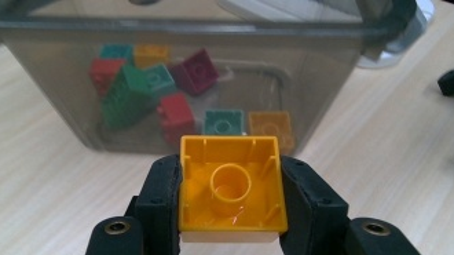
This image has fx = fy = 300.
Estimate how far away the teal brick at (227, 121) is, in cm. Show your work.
Physical size ≈ 2.6 cm
Opposite edges: (205, 121), (242, 121)
Size in pixels = 242 - 205 = 37 px
Distance = focal length × physical size / size in pixels = 300 × 2.6 / 37 = 21.1 cm
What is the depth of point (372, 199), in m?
0.229
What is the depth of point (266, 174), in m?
0.109
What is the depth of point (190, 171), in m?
0.109
